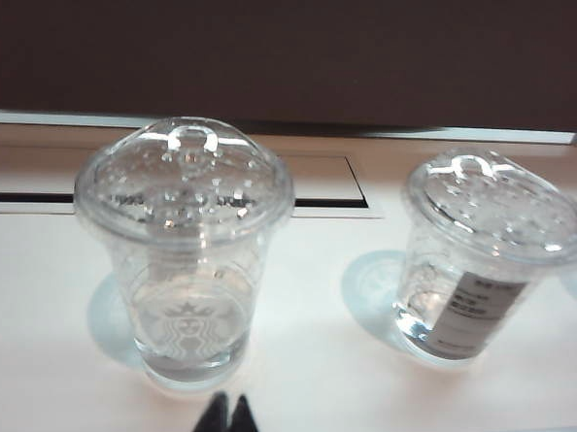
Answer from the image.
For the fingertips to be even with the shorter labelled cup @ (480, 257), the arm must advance 120 mm.
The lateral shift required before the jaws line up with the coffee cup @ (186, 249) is 27 mm to the left.
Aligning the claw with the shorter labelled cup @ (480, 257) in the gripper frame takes 109 mm to the right and 36 mm down.
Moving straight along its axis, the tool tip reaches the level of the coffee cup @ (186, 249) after 85 mm.
